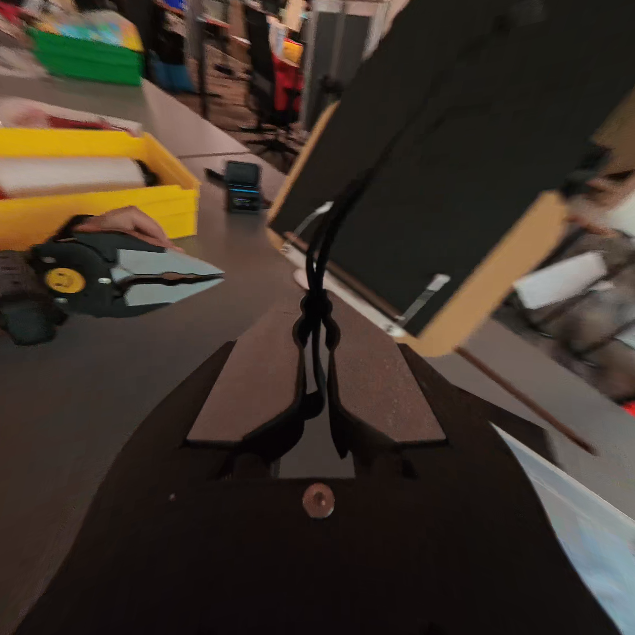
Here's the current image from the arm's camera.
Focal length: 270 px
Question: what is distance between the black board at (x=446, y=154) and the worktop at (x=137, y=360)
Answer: about 45.6 cm

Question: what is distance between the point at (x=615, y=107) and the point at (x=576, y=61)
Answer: about 6.8 cm

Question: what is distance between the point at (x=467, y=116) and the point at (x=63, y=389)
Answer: about 55.5 cm

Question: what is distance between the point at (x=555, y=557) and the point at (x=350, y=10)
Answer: about 96.8 cm

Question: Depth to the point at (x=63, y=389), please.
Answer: about 28.7 cm

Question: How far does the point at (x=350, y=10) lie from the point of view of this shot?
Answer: about 63.1 cm

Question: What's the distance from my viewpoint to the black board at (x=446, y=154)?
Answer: about 32.6 cm

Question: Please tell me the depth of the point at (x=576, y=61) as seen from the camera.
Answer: about 28.5 cm

